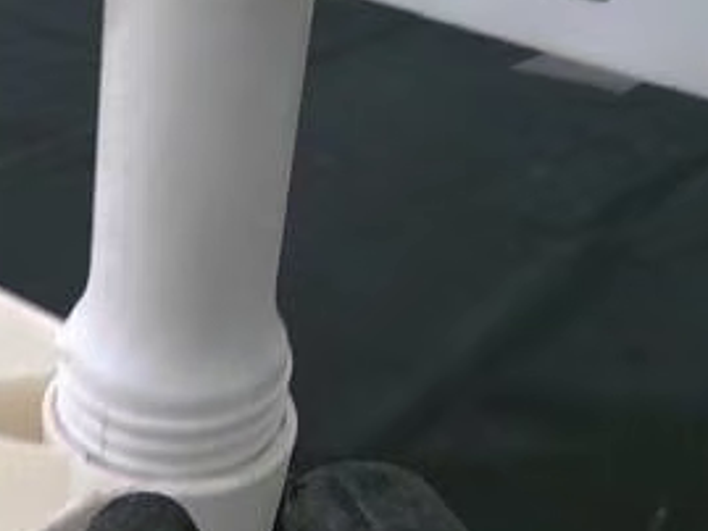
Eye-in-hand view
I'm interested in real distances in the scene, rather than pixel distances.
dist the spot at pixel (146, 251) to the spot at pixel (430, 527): 0.140 meters.
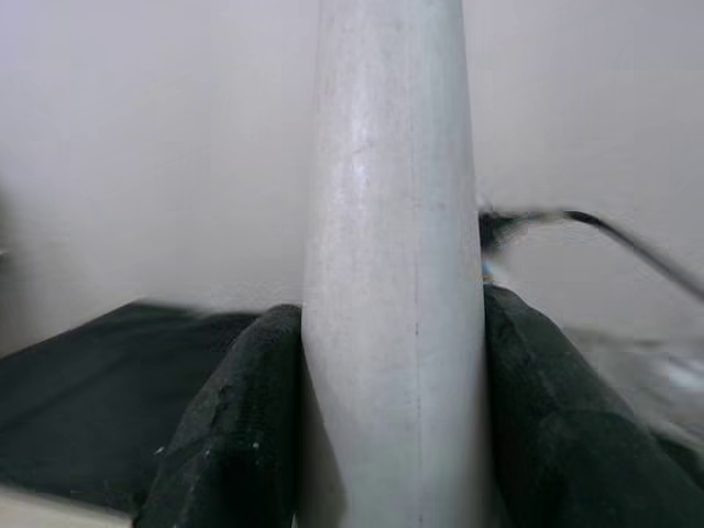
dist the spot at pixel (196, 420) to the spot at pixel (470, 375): 0.042 meters.
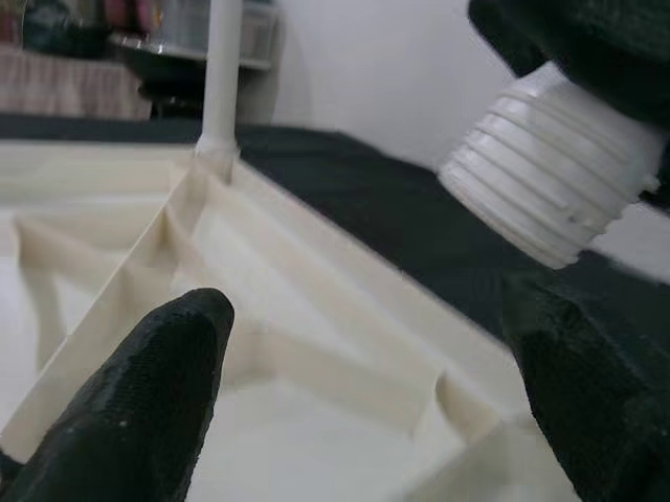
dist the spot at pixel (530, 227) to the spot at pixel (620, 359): 0.058 meters.
